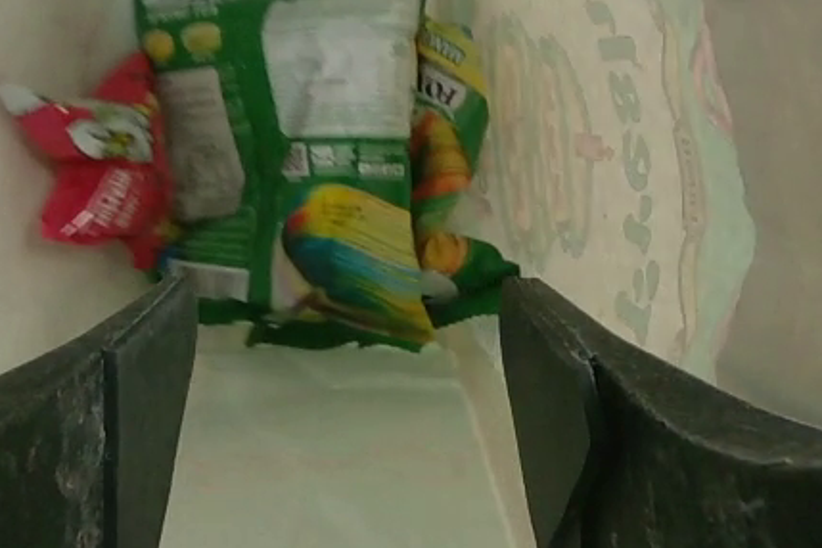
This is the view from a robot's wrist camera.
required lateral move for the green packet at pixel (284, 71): left
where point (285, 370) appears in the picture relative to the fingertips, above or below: below
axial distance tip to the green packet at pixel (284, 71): 0.149 meters
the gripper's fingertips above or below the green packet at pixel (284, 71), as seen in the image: below
